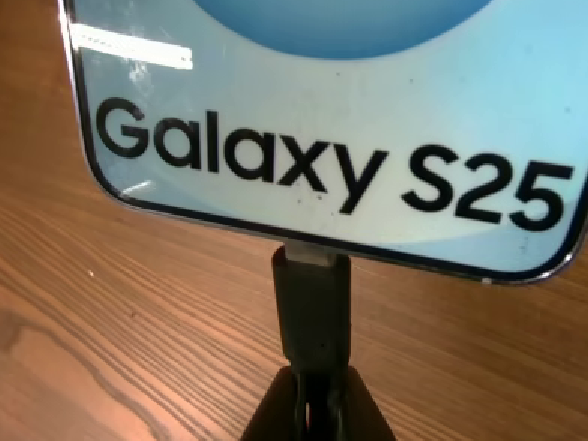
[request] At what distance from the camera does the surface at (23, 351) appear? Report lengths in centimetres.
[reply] 51.1
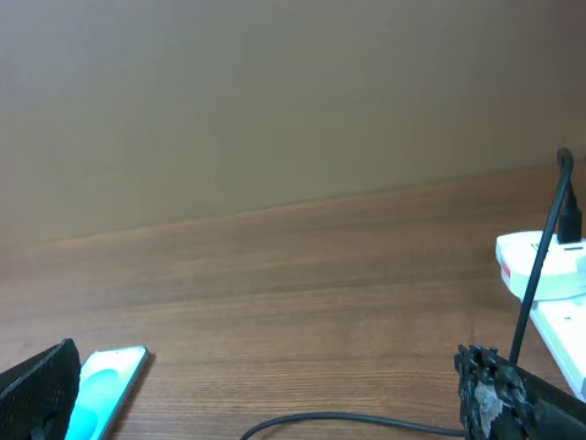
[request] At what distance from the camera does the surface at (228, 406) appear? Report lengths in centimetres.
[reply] 31.6
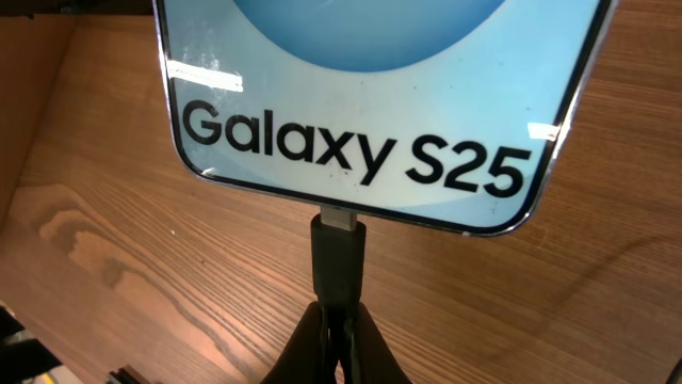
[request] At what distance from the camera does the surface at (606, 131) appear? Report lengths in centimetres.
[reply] 29.8
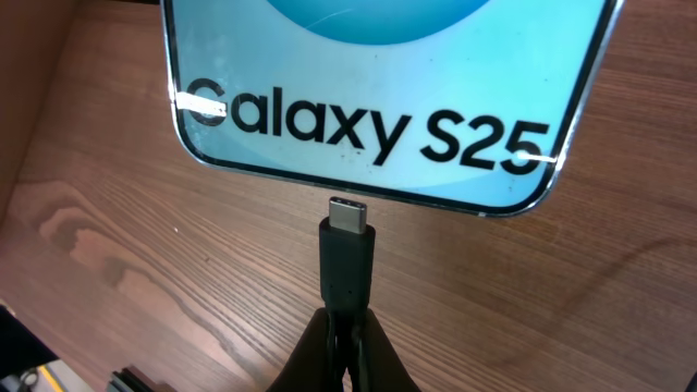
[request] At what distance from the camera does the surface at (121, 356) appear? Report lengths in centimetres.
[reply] 47.8
